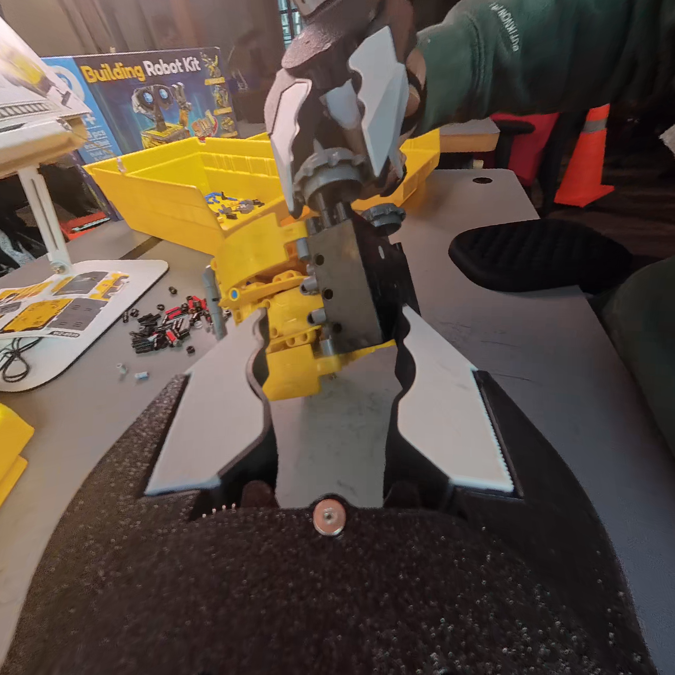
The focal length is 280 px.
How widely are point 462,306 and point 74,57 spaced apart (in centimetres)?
65.8

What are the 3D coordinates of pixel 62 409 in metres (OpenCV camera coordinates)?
(-0.234, 0.061, 0.240)

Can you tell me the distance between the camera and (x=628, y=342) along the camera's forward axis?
23.1 cm

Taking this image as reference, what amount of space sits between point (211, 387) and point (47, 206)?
0.42m

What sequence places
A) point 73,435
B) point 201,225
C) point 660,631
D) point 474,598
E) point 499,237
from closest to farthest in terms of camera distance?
point 474,598 → point 660,631 → point 73,435 → point 499,237 → point 201,225

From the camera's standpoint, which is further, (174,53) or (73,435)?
(174,53)

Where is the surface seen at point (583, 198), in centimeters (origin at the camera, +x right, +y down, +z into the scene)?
(162.7, -91.9, 187.6)

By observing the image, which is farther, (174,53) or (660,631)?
(174,53)

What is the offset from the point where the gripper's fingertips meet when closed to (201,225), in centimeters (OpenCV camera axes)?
(-17.9, -13.2, 22.0)

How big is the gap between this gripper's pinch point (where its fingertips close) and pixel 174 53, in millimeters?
669

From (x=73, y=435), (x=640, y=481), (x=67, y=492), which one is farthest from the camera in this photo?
(x=73, y=435)

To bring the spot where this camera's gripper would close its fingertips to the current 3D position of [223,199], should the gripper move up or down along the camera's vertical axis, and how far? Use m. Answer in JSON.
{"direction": "up", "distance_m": 0.264}

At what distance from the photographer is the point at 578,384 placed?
21.9cm

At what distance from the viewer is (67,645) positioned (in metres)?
0.04

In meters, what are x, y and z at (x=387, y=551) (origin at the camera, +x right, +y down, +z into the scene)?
(0.008, 0.036, 0.048)

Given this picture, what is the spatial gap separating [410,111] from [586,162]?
7.765ft

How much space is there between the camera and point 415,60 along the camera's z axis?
21.7cm

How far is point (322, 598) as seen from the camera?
43 mm

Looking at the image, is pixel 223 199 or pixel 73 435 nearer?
pixel 73 435

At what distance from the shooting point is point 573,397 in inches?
8.31

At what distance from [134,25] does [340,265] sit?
2.371 feet

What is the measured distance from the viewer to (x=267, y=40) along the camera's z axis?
2264mm

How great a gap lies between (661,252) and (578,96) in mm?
1962

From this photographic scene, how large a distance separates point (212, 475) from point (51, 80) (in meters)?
0.50

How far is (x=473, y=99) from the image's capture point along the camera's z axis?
10.13 inches

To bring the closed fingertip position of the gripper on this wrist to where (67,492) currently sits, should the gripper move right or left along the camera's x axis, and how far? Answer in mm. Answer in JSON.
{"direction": "left", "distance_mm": 182}

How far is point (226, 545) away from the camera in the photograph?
48 mm
